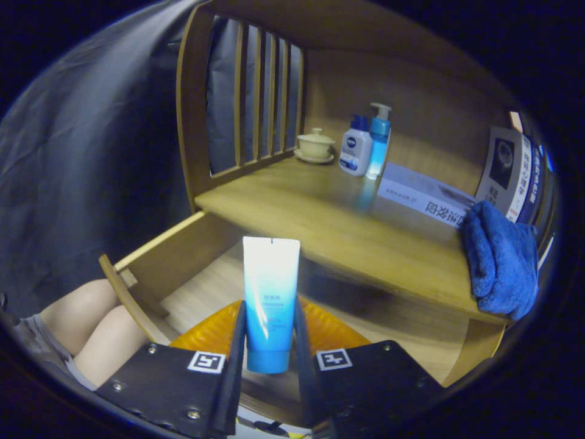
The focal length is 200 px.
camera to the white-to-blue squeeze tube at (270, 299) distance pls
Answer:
The white-to-blue squeeze tube at (270, 299) sits about 119 mm away.
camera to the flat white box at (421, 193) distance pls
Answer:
The flat white box at (421, 193) sits about 256 mm away.
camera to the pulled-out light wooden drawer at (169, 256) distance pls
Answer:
The pulled-out light wooden drawer at (169, 256) sits about 203 mm away.
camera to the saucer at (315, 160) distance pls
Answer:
The saucer at (315, 160) sits about 393 mm away.
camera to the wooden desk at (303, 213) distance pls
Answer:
The wooden desk at (303, 213) sits about 230 mm away.
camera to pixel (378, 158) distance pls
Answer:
Pixel (378, 158) sits about 350 mm away.
